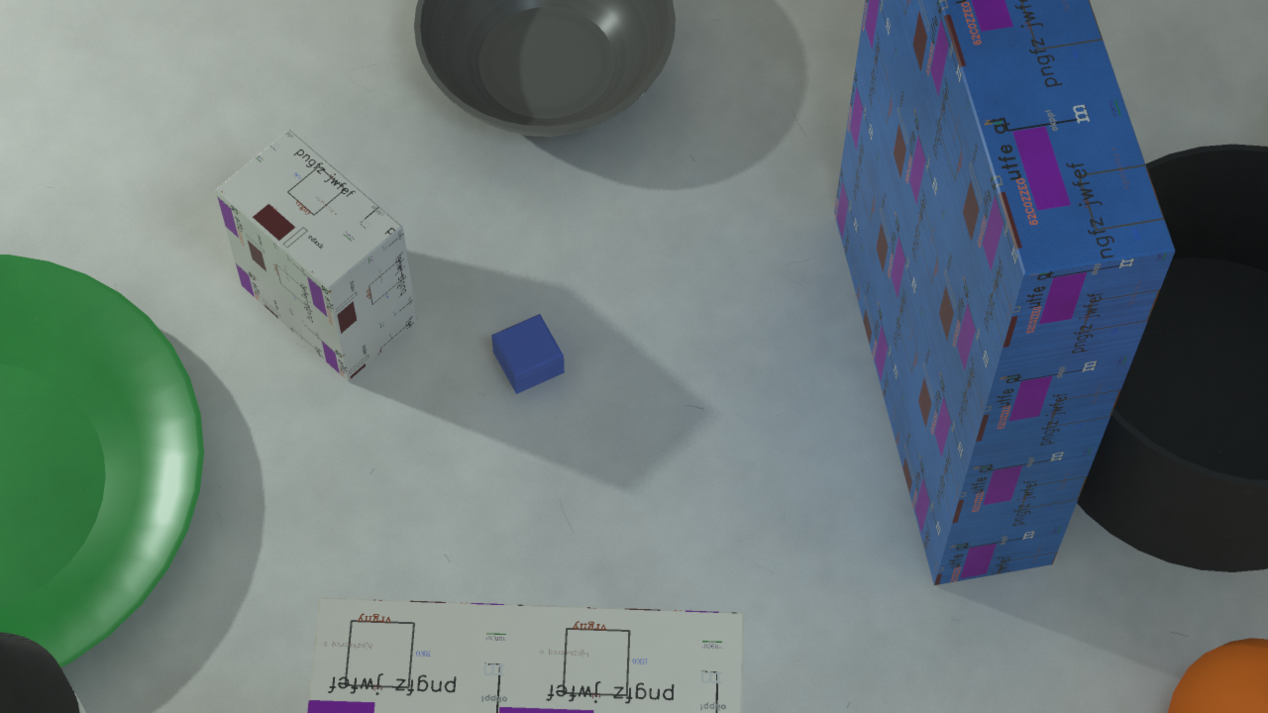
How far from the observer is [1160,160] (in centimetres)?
109.8

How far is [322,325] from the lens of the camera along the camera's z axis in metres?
1.12

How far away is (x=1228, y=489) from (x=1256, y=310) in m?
0.16

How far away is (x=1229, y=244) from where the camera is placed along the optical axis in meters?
1.17

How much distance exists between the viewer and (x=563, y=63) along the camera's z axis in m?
1.23

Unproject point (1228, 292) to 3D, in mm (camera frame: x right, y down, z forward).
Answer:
(283, -30, 1171)

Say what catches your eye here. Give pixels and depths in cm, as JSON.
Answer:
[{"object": "bowl", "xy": [544, 58], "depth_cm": 123.2}]

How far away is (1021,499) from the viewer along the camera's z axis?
103.4 cm

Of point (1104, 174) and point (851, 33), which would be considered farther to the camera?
point (851, 33)

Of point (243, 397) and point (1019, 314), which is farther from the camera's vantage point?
point (243, 397)

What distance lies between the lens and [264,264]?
1.12 meters

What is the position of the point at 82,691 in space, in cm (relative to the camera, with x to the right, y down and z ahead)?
(-24.1, 14.7, 107.8)

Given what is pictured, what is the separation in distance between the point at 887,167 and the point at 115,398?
37.1cm

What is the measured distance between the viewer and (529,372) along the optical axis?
1.14m

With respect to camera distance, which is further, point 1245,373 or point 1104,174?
point 1245,373

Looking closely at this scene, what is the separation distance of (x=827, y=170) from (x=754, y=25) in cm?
9.4

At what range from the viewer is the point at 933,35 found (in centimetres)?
93.1

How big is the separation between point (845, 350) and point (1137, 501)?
0.16 meters
